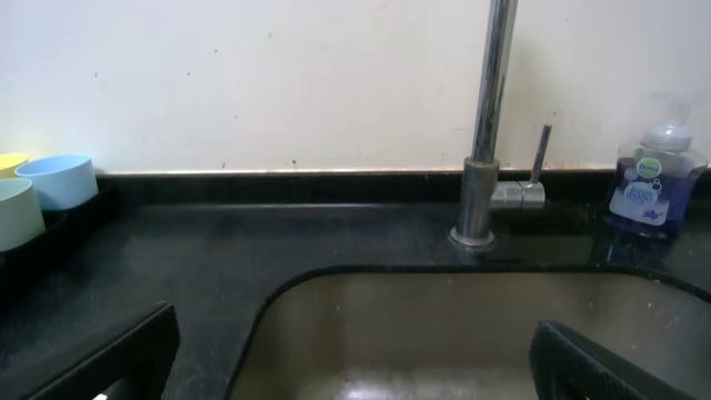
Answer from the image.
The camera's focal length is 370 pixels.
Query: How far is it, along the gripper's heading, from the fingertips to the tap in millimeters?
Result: 300 millimetres forward.
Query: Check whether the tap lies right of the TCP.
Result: yes
